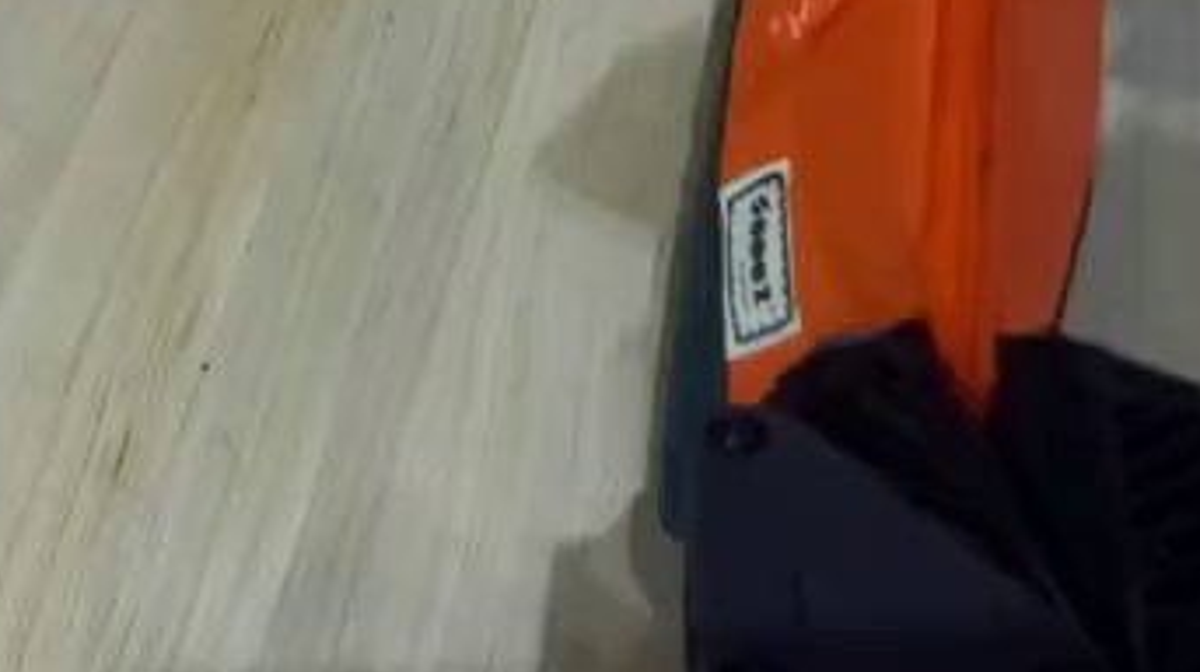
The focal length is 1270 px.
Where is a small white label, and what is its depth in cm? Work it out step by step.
Position in the image: (757, 197)
Edge pixels: (758, 170), (763, 348)
Size in pixels = sqrt((763 - 758)^2 + (348 - 170)^2) = 178 px
Physical size ≈ 3.3 cm
Distance = focal length * physical size / size in pixels = 1270 * 3.3 / 178 = 23.5 cm
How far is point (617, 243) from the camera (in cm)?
30.0
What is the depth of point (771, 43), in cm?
23.9
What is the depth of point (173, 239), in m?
0.285
